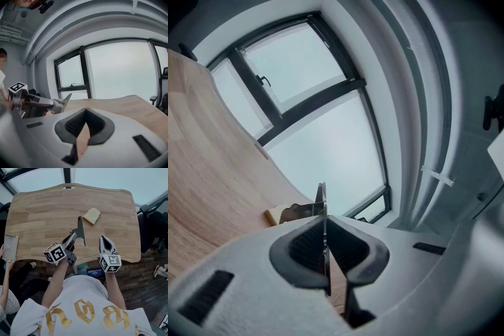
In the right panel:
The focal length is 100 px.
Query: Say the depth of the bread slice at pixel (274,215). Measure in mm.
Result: Around 270 millimeters
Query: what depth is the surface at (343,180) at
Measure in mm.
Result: Around 1315 millimeters
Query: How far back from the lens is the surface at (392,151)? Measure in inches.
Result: Around 45.5 inches
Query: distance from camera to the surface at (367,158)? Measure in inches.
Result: Around 52.2 inches
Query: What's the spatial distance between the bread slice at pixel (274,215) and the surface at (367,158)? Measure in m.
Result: Around 1.264 meters
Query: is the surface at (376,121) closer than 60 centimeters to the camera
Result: No
